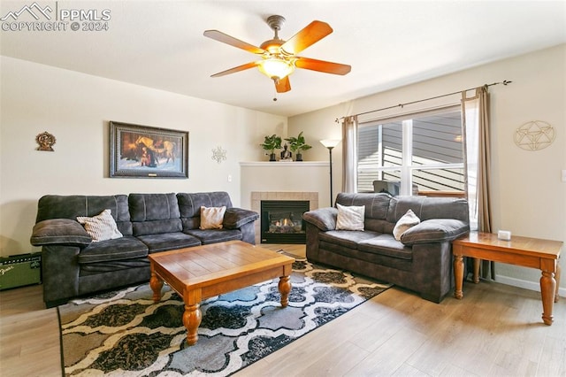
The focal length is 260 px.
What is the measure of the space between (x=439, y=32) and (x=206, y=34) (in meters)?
2.14

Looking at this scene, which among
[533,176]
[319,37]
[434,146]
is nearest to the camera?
[319,37]

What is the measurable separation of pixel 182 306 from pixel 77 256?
45.5 inches

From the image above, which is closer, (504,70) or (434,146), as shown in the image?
(504,70)

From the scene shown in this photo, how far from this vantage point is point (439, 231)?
8.19 ft

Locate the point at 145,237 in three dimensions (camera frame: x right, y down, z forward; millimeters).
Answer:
(-1704, 608, 3262)

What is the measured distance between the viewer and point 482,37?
257 centimetres

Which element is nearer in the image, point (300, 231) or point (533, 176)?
point (533, 176)

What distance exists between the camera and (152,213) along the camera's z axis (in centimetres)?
363

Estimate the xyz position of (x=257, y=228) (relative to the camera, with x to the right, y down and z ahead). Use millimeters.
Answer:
(-462, 738, 4828)

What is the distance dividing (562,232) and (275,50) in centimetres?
334

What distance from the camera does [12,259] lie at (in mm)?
2816

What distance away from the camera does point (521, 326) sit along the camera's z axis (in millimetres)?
2096

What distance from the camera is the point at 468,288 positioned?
2.87 metres

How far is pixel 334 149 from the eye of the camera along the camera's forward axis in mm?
4887

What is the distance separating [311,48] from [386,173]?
238cm

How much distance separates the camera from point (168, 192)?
421cm

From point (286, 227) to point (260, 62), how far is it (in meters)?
3.21

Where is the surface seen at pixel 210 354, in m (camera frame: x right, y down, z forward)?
(-0.49, 1.12, 1.77)

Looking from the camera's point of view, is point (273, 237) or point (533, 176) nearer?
point (533, 176)

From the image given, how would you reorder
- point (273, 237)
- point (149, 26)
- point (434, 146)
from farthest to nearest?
point (273, 237)
point (434, 146)
point (149, 26)

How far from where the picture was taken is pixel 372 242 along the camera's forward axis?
9.78 feet

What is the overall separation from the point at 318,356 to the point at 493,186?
2864 mm
